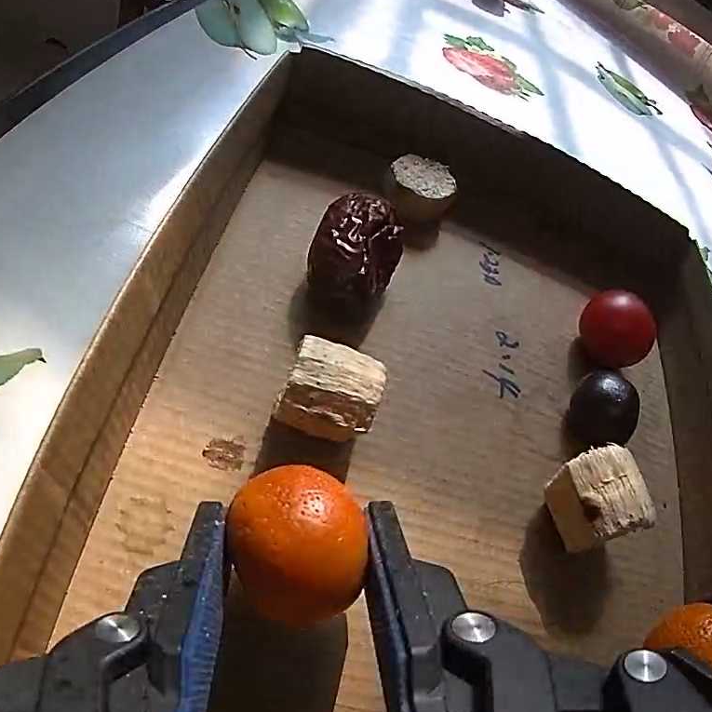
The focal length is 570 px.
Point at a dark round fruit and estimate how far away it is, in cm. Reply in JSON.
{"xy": [604, 408], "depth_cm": 16.4}
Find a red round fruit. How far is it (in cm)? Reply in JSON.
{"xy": [615, 326], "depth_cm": 18.0}
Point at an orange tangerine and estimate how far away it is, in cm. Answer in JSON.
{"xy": [299, 544], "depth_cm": 9.9}
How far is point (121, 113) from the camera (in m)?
0.183
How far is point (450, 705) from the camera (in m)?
0.066
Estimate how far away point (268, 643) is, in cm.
12.1
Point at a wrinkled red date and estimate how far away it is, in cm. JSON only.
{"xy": [355, 254], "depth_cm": 16.1}
